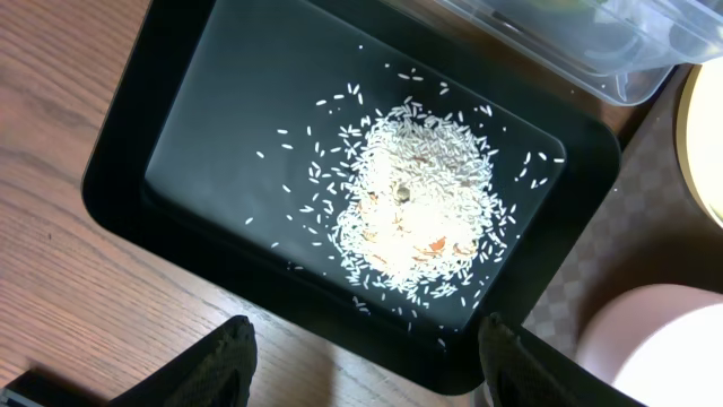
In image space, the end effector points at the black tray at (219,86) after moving up.
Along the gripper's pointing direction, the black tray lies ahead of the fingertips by 18 centimeters.
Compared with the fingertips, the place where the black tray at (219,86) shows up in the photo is higher.
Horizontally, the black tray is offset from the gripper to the left.
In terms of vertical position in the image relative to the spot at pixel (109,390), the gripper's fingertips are further up.
